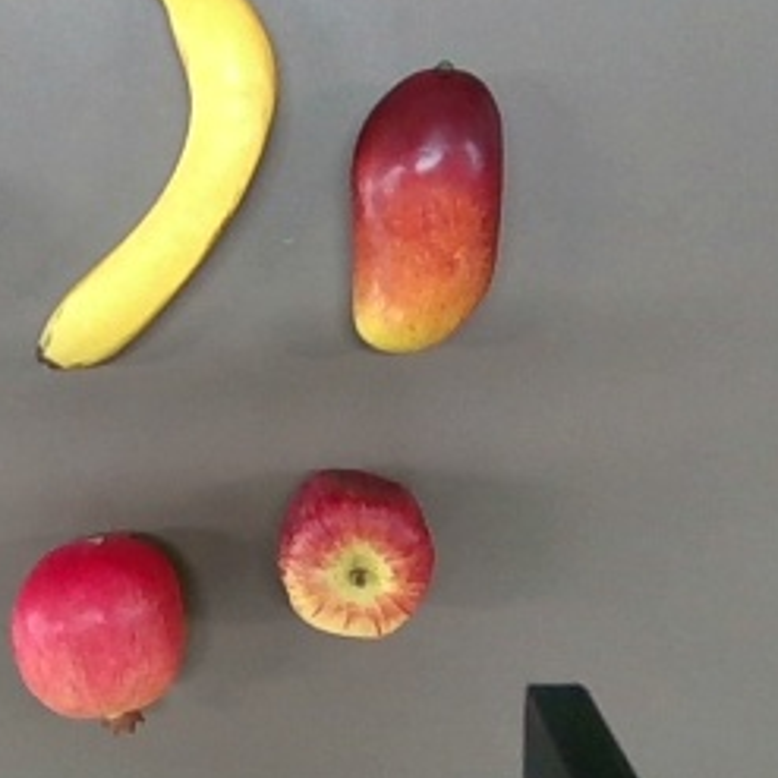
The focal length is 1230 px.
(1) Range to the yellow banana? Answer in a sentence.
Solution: Seen from the camera, the yellow banana lies at a depth of 523 millimeters.
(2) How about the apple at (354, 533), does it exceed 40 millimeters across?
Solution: yes
